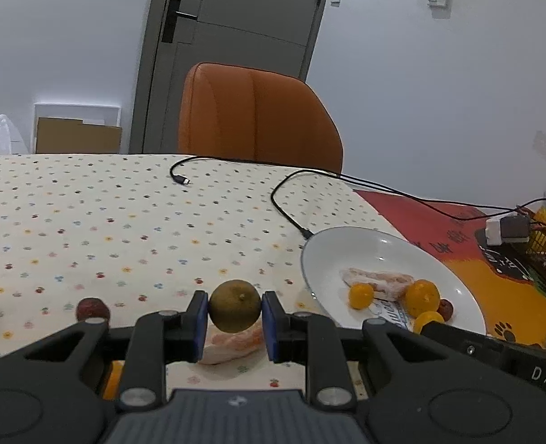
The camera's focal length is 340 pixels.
Q1. What's the distance between the greenish-brown round fruit at pixel 234,305 and the dark red fruit at pixel 93,309?
Options: 5 inches | 3 inches
A1. 5 inches

Q2. For the log: distance between the white plate at pixel 335,244 and the charger at pixel 508,230?
Options: 28 inches | 42 inches | 63 inches | 18 inches
A2. 18 inches

Q3. Range to the dark red fruit at pixel 93,309?
Options: 5 inches | 8 inches
A3. 8 inches

